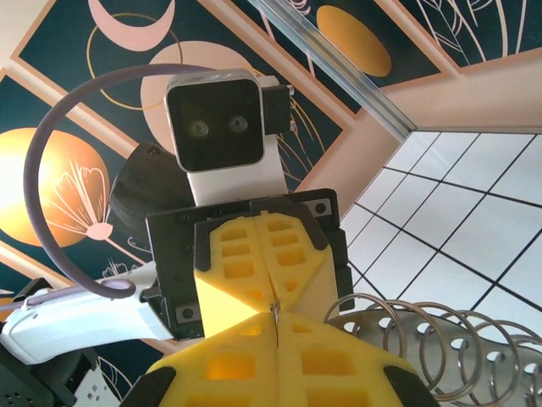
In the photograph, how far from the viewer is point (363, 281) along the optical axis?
552 mm

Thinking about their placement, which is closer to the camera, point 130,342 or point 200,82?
point 200,82

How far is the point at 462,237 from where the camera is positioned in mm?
437

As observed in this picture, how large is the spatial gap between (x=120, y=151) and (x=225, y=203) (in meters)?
0.631

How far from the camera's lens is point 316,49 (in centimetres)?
70.2

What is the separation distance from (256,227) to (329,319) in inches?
1.88

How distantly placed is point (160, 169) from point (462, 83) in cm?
48.3

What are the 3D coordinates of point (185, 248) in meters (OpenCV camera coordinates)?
(-0.043, 0.021, 0.169)

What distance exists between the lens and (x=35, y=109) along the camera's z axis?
0.669 m

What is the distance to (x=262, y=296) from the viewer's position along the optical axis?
105mm

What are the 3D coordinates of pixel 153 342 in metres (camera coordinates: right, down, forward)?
(-0.289, 0.335, 0.821)

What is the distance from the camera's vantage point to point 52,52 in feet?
2.139

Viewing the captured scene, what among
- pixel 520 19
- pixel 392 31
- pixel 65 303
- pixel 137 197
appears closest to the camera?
pixel 137 197

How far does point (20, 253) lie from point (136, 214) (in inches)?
26.83

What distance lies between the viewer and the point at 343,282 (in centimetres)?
18.1

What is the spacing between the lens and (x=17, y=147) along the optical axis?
2.230ft

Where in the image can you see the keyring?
[275,310]

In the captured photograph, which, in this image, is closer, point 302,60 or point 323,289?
point 323,289
